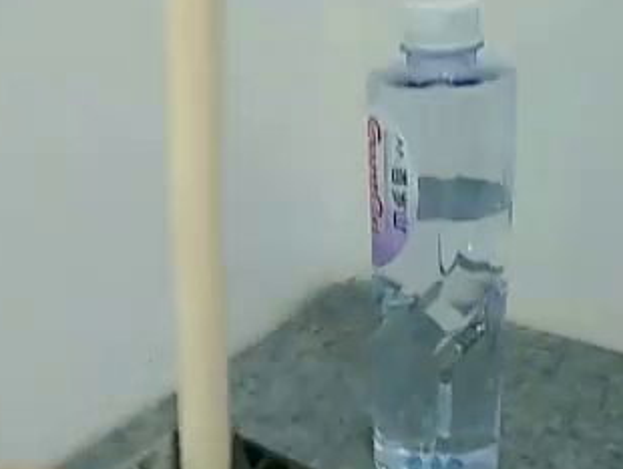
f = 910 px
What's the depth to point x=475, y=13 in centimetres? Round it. 38 cm.
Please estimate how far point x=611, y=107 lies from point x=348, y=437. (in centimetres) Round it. 24 cm.
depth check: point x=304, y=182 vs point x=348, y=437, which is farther Point x=304, y=182.
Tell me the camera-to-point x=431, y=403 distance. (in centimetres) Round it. 42 cm.
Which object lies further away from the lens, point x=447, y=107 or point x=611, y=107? Point x=611, y=107.
